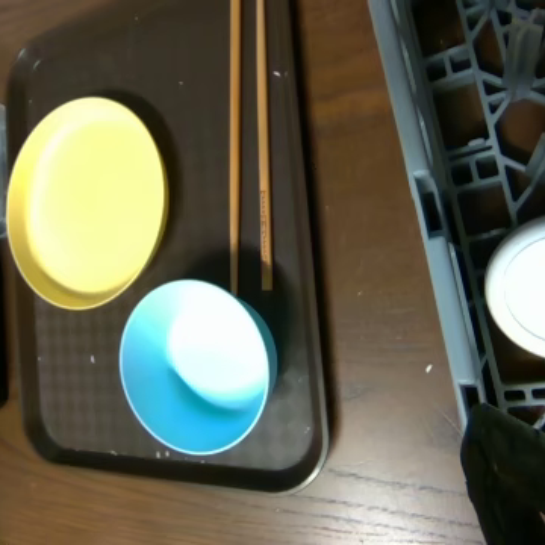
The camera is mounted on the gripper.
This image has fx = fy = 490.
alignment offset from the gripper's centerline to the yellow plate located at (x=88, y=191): left: 11.3 cm, then down: 4.9 cm
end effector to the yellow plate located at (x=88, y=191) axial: 36.2 cm
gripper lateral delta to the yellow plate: left: 11.3 cm
